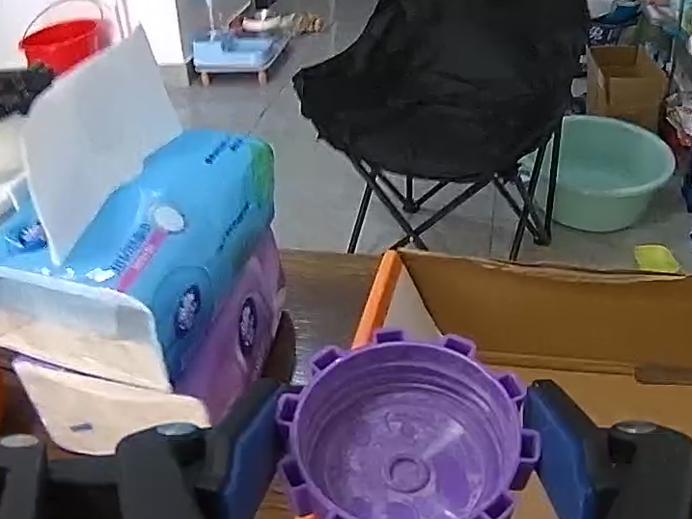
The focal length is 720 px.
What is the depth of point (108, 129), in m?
0.302
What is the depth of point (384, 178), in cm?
177.4
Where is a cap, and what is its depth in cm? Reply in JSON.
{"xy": [404, 446], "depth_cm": 14.7}
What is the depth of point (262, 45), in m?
2.692
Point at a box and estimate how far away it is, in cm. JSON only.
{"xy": [684, 340], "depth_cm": 36.7}
